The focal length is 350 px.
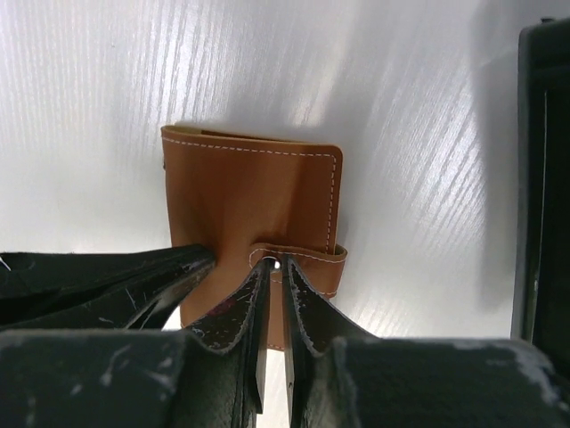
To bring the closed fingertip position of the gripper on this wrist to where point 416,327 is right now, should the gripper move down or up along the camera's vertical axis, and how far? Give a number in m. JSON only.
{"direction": "down", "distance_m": 0.034}

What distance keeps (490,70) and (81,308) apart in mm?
149

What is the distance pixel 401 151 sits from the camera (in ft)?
0.45

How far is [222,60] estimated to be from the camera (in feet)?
0.45

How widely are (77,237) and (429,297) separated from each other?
0.19 metres

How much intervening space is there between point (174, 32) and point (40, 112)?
0.08 meters

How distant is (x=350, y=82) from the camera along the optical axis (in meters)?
0.13

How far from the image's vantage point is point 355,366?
3.3 cm

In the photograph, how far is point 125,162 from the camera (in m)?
0.17

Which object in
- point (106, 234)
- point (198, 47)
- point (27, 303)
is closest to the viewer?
point (27, 303)

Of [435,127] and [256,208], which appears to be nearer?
[435,127]

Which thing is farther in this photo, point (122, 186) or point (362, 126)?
point (122, 186)

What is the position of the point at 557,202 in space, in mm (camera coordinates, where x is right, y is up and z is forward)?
(78, 4, 99)

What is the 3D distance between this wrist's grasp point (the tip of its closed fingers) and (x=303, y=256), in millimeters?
15

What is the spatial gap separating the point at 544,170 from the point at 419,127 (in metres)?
0.05

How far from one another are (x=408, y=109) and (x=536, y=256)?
0.07 metres

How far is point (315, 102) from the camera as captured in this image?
0.446ft

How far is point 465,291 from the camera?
0.15 meters

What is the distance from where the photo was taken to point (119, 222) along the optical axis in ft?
0.61

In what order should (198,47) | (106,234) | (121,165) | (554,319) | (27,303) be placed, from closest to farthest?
(27,303)
(554,319)
(198,47)
(121,165)
(106,234)

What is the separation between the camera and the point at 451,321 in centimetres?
16.2

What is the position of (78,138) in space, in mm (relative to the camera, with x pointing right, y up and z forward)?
(-101, 38, 169)

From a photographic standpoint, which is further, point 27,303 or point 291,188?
point 291,188

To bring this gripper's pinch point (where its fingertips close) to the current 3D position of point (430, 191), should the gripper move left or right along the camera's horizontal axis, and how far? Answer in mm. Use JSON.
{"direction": "right", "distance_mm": 62}

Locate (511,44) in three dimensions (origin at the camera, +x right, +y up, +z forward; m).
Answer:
(0.074, 0.057, 0.113)

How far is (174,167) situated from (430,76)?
11.1cm

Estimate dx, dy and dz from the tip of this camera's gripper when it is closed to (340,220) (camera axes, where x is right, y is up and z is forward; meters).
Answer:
(0.028, 0.019, 0.005)
